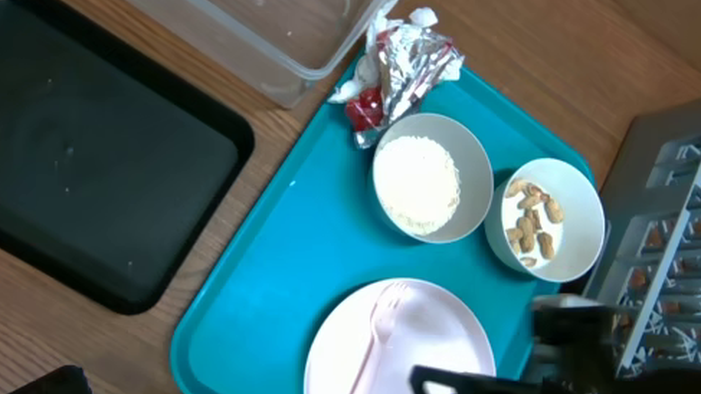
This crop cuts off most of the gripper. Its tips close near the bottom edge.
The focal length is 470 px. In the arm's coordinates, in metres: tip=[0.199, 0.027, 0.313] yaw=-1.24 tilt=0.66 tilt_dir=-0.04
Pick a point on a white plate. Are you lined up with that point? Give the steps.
White plate: pixel (438, 340)
Going straight down, the gripper lands at: (210, 318)
Gap right in the picture: about 0.210 m
Gap up in the picture: about -0.018 m
Picture right, in the arm's axes = (cos(yaw), sin(yaw)) = (cos(-1.24), sin(-1.24)) = (0.325, -0.946)
Picture up, in the arm's axes = (-sin(yaw), cos(yaw)) = (0.946, 0.325)
Move = gap right * picture right + gap up * picture up = 0.210 * (0.325, -0.946) + (-0.018) * (0.946, 0.325) = (0.051, -0.205) m
New position = tip + move = (0.199, 0.027) + (0.051, -0.205) = (0.250, -0.178) m
Length of the move = sqrt(0.051^2 + (-0.205)^2) = 0.211 m
Lined up (within 0.02 m)? 0.211 >= 0.02, so no
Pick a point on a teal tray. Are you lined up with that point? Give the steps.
Teal tray: pixel (317, 246)
Going straight down, the gripper lands at: (210, 318)
Gap right in the picture: about 0.094 m
Gap up in the picture: about 0.066 m
Picture right, in the arm's axes = (cos(yaw), sin(yaw)) = (cos(-1.24), sin(-1.24)) = (0.325, -0.946)
Picture up, in the arm's axes = (-sin(yaw), cos(yaw)) = (0.946, 0.325)
Move = gap right * picture right + gap up * picture up = 0.094 * (0.325, -0.946) + 0.066 * (0.946, 0.325) = (0.093, -0.067) m
New position = tip + move = (0.199, 0.027) + (0.093, -0.067) = (0.292, -0.040) m
Length of the move = sqrt(0.093^2 + (-0.067)^2) = 0.115 m
Lined up (within 0.02 m)? 0.115 >= 0.02, so no
